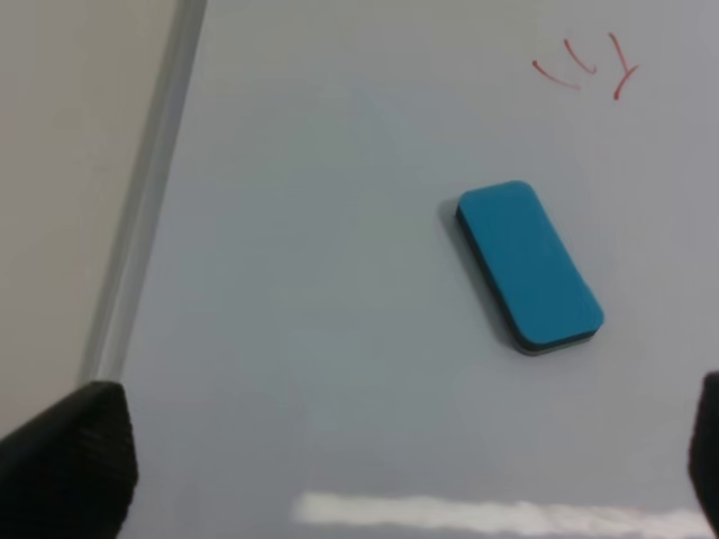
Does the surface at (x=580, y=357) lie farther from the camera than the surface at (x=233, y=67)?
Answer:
No.
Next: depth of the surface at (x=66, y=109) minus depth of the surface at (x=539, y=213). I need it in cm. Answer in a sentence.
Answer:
The depth gap between the surface at (x=539, y=213) and the farther surface at (x=66, y=109) is 7.5 cm.
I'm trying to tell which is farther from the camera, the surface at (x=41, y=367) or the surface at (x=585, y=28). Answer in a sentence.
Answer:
Of the surface at (x=41, y=367) and the surface at (x=585, y=28), the one farther from the camera is the surface at (x=585, y=28).
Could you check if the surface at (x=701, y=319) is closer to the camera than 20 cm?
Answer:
No.
